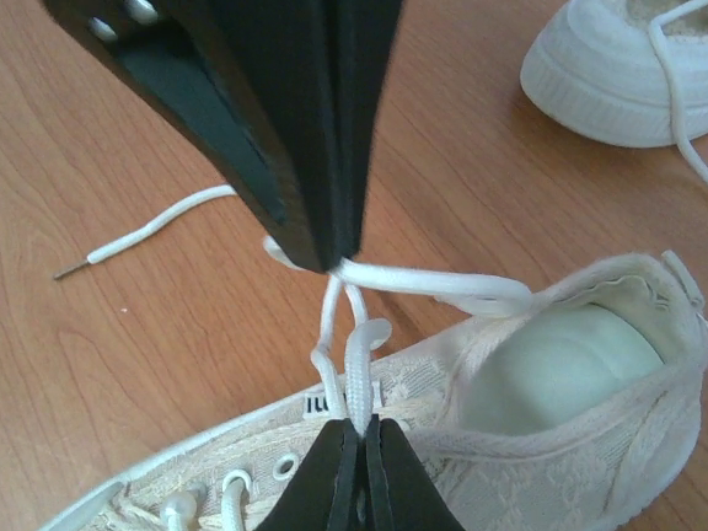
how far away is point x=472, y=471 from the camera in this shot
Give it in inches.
around 4.5 in
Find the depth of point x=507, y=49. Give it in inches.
around 11.6 in
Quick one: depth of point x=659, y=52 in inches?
around 8.5 in
